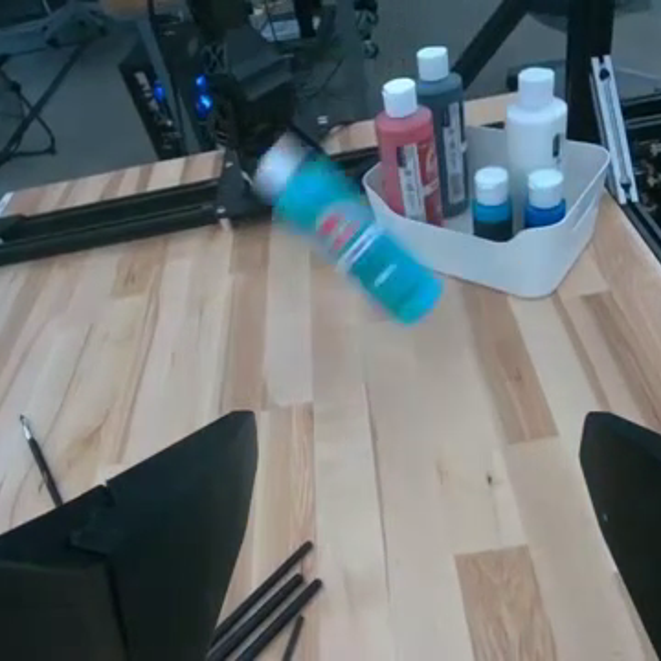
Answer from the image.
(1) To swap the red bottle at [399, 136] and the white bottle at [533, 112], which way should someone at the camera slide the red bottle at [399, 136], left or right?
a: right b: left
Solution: a
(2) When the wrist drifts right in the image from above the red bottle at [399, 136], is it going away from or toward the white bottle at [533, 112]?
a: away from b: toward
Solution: b
